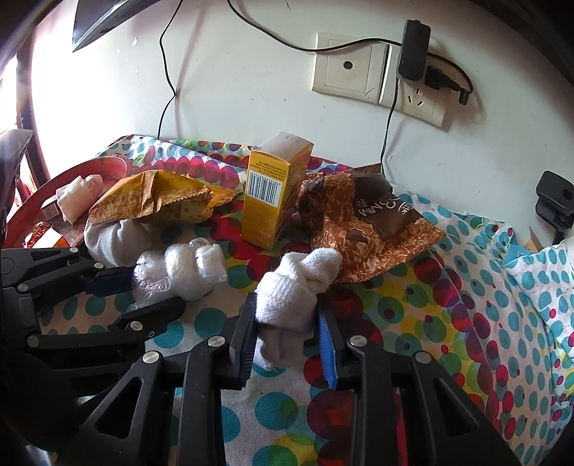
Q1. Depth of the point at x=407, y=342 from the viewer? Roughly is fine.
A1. 13 cm.

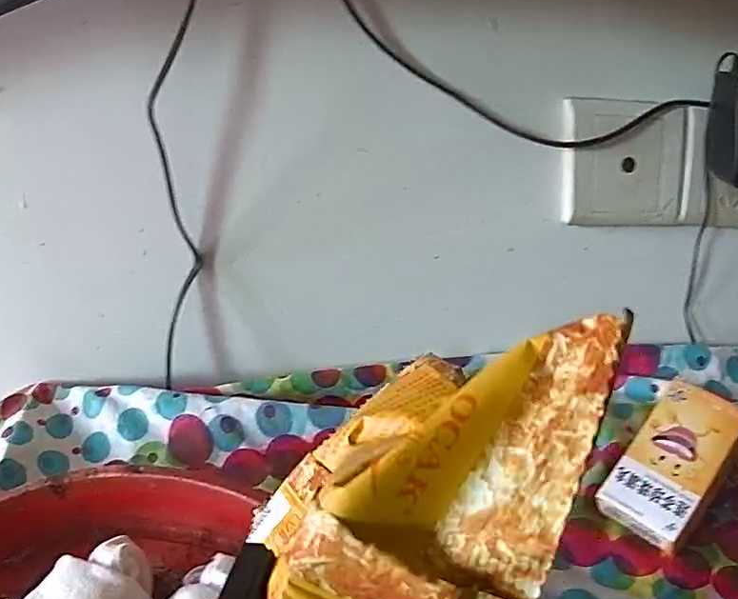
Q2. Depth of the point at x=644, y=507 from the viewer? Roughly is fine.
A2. 26 cm.

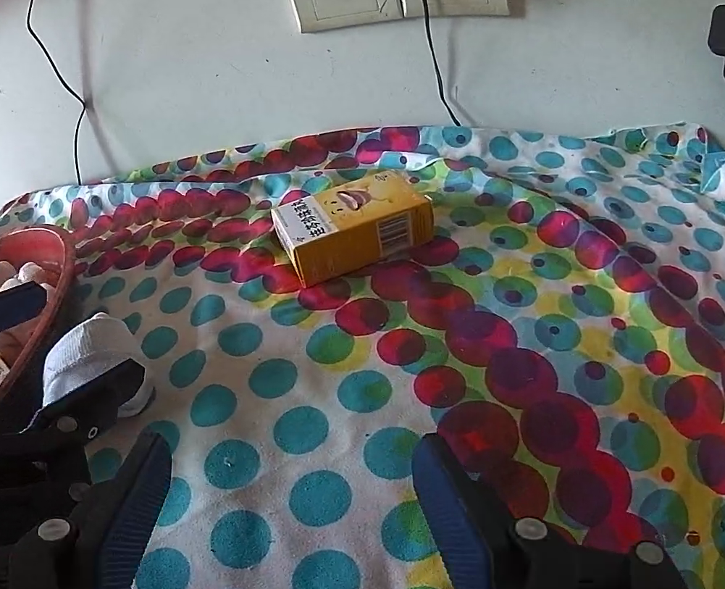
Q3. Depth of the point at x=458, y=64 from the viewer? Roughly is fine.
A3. 33 cm.

